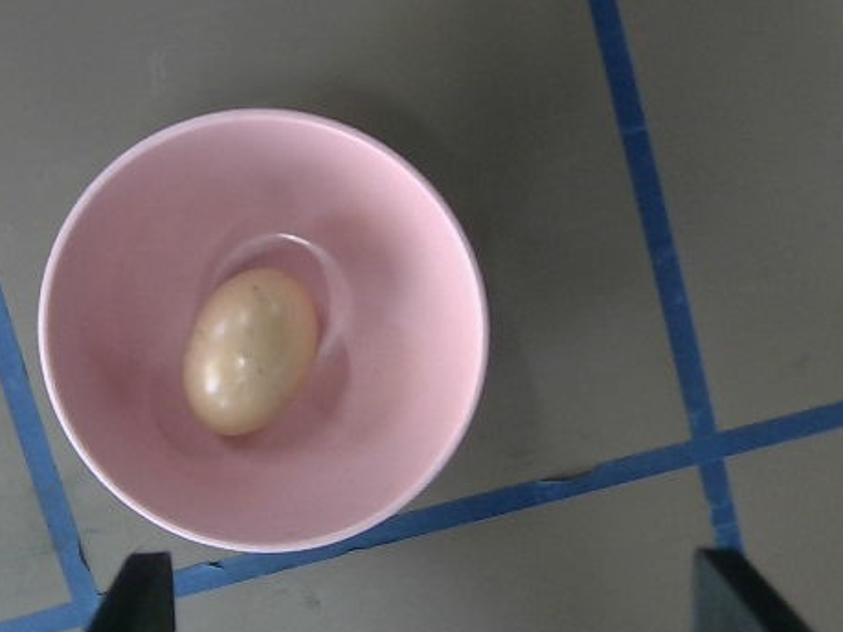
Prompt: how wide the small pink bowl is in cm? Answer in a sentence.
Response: To fit around the small pink bowl, the fingers should spread 13.4 cm.

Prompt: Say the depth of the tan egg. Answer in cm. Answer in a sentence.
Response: The tan egg lies at roughly 27.7 cm from the camera.

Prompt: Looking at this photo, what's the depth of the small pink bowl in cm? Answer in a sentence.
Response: The photo places the small pink bowl at a depth of 28.4 cm.

